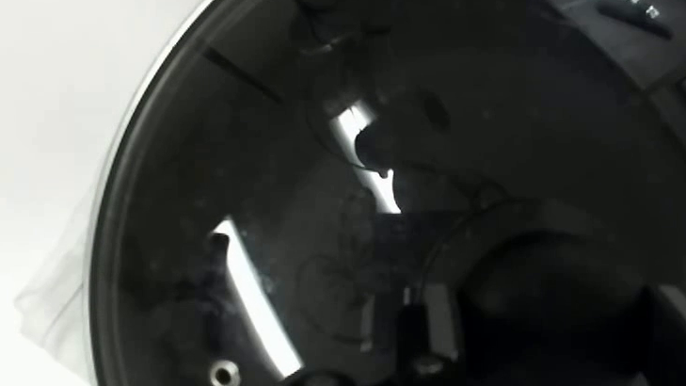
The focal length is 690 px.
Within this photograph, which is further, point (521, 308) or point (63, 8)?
point (63, 8)

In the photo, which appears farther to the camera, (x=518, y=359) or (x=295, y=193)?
(x=295, y=193)

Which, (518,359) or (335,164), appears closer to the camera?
(518,359)

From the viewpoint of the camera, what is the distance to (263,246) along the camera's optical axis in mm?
223

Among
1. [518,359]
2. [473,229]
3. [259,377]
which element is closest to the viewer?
[518,359]

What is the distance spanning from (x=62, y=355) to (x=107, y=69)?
0.138 m

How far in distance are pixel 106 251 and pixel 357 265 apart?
0.074 m

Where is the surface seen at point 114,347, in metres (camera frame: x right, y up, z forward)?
(-0.067, -0.046, 0.209)

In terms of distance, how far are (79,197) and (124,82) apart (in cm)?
5.9

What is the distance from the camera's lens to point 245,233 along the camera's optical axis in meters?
0.224

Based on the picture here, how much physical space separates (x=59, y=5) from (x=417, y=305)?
0.272 metres

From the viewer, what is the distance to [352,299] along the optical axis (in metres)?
0.217

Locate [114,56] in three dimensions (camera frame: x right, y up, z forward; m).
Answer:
(-0.107, 0.063, 0.348)

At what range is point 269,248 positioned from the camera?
0.732 feet

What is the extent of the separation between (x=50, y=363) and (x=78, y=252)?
55 millimetres

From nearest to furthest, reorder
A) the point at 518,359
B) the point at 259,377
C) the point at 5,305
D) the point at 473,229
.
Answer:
the point at 518,359, the point at 473,229, the point at 259,377, the point at 5,305

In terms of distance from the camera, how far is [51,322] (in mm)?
345

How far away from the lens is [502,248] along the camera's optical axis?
0.527 ft

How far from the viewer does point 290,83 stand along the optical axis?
22.8cm

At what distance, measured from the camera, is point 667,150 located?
22.3 cm

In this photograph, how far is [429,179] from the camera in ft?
0.737

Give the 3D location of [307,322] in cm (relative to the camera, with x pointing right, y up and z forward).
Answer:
(-1.1, -4.1, 21.8)

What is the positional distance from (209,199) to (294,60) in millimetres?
51
